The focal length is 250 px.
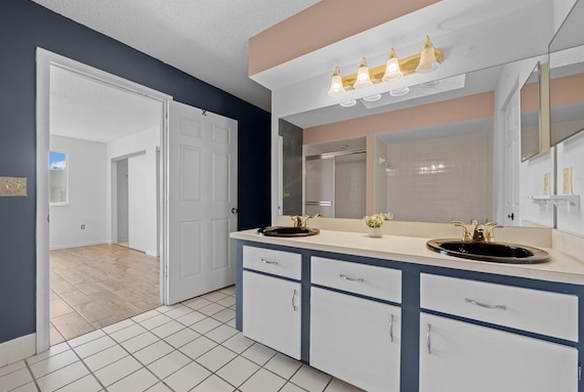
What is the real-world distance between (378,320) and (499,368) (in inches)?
18.6

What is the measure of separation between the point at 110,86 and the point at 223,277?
2.28m

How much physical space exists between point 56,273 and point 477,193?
5081mm

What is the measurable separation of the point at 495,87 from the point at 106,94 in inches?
166

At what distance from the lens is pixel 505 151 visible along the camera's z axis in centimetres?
142

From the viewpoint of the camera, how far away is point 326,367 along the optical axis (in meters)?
1.40

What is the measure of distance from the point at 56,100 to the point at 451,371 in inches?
201

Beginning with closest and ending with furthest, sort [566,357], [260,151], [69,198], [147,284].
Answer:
[566,357]
[147,284]
[260,151]
[69,198]

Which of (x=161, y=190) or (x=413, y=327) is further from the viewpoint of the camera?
(x=161, y=190)

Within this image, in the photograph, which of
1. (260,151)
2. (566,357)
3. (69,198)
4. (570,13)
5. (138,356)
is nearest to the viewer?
(566,357)

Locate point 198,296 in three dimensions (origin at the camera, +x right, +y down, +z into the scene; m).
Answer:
(-1.04, 1.12, 2.80)

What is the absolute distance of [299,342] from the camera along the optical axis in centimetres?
150

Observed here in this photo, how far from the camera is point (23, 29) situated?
1.77m

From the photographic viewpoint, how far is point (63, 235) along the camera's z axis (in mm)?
5412

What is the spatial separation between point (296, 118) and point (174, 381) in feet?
6.91

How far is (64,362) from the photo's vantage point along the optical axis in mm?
1684

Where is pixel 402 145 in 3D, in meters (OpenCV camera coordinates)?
(0.77, -0.35, 1.69)

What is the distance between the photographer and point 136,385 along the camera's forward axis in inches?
57.8

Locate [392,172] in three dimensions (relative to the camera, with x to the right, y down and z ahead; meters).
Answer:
(0.71, -0.16, 1.70)

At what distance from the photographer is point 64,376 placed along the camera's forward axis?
1.56 meters

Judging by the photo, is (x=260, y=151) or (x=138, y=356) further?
(x=260, y=151)

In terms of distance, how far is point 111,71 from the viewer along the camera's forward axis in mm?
2196

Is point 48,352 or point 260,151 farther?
point 260,151
